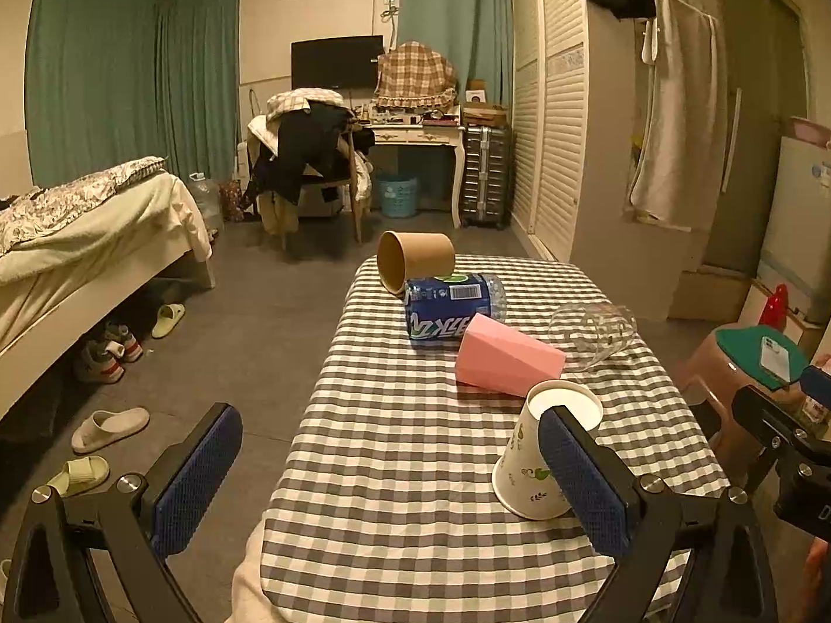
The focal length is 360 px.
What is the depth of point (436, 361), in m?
0.37
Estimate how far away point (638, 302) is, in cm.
132.4
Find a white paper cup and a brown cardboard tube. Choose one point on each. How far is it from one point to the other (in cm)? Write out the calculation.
White paper cup: pixel (521, 478), depth ≈ 20.6 cm
Brown cardboard tube: pixel (420, 264), depth ≈ 47.6 cm
Gap across the image ≈ 17.3 cm
Depth gap = 47.6 - 20.6 = 27.0 cm
Total distance = sqrt(gap across the image^2 + depth gap^2) = sqrt(17.3^2 + 27.0^2) = 32.1 cm
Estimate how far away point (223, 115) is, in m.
2.70
